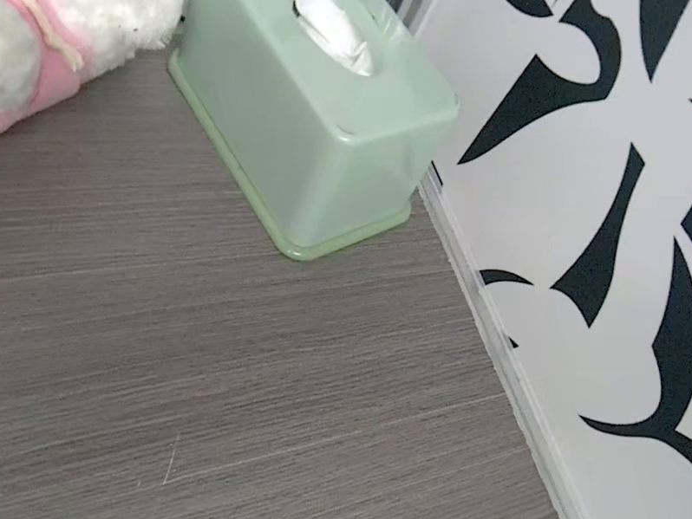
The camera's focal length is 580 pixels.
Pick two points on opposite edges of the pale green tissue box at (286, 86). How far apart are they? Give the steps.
True size ≈ 14.8 cm
Edges: (208, 134), (398, 19)
Size in the image = sqrt((398 - 208)^2 + (134 - 19)^2) = 222 px
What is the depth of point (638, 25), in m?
0.383
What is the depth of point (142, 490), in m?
0.300
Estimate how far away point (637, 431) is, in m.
0.415
